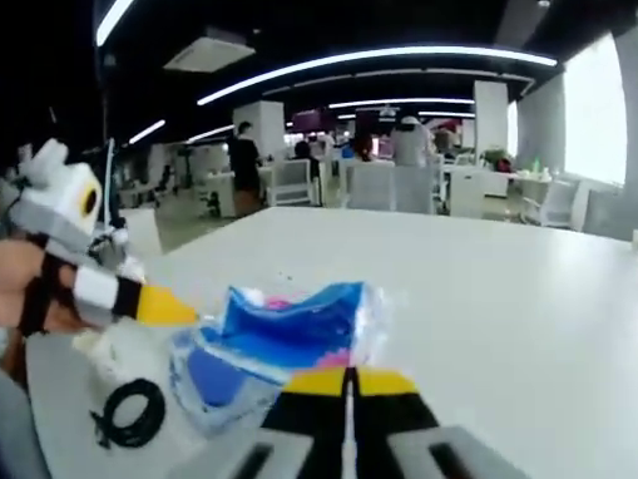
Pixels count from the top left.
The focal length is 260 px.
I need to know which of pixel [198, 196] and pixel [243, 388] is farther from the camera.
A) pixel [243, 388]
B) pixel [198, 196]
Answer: B
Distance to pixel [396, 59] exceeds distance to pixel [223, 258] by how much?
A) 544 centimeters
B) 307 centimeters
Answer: B
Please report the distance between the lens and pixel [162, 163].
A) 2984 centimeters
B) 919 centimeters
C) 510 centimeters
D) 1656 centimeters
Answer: C
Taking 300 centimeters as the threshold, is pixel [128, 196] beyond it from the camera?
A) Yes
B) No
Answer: A
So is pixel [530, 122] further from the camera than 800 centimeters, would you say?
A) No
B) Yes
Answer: A
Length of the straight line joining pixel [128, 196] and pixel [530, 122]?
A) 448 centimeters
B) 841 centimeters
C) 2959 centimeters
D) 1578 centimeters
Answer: B
